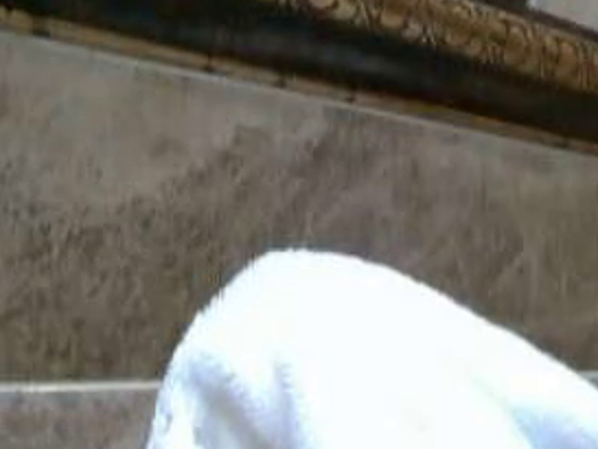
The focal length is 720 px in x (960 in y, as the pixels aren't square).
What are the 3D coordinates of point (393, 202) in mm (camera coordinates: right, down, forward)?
(47, -8, 349)

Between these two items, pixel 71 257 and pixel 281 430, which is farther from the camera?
pixel 71 257

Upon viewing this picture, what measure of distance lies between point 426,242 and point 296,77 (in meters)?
0.093

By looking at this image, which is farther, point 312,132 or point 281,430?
point 312,132

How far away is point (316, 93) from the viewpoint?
12.90 inches

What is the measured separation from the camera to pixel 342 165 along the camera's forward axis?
0.335 meters

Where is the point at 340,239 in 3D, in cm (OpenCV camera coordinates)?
(2.1, 0.6, 34.1)

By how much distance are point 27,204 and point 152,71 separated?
6.0 centimetres

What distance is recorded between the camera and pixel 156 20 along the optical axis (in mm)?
293

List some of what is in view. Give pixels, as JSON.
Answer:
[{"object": "towel", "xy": [401, 419]}]

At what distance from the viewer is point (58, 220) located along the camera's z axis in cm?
29.3

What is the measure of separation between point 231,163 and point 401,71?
8.6 centimetres

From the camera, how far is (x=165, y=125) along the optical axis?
11.90 inches

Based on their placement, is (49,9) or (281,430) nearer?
(281,430)

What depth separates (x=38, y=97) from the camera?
0.927 feet

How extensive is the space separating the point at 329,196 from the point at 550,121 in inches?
5.25

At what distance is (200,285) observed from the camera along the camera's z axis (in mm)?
321

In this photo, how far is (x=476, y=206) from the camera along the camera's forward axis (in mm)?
368
